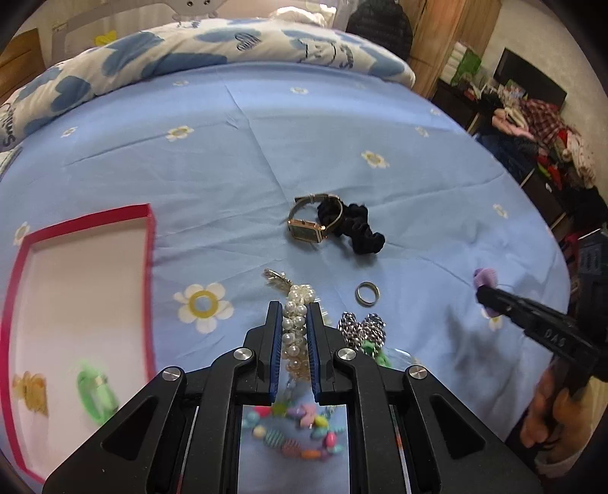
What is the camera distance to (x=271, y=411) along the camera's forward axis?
0.460 feet

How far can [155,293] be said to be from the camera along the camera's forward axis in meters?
0.179

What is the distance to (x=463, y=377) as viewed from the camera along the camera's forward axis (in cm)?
16.5

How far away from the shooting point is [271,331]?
0.093 meters

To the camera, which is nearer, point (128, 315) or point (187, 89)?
point (128, 315)

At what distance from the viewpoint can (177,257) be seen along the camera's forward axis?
0.671ft

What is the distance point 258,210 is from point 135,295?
15.5 cm

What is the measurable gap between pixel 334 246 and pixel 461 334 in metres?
0.175

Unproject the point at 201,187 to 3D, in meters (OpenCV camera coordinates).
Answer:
(-0.111, -0.076, 0.260)

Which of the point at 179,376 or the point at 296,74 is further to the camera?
the point at 296,74

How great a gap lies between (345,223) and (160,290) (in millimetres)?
188

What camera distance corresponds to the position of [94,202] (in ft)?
0.723

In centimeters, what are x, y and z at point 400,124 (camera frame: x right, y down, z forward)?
(27.6, -32.6, 50.0)

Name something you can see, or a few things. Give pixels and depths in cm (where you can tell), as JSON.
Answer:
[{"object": "red tray", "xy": [148, 243], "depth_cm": 18.4}, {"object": "pearl bracelet", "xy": [294, 326]}]

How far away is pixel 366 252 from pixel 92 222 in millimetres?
305

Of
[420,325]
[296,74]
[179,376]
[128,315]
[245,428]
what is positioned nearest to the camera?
[179,376]

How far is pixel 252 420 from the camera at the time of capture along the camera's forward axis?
0.134 meters

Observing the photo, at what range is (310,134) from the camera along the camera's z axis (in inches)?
14.43
